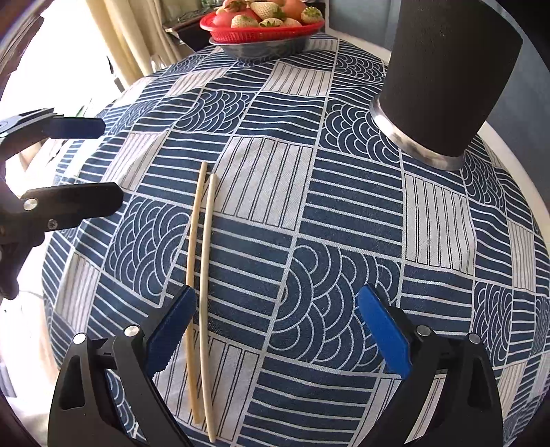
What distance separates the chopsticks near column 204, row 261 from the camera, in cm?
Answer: 12.6 cm
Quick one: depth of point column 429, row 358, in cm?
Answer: 4.9 cm
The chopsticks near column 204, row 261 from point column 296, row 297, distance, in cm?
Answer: 6.0 cm
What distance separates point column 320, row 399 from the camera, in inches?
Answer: 3.6 in
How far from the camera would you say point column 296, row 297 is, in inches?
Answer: 4.6 in
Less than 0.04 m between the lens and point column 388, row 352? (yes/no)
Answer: no
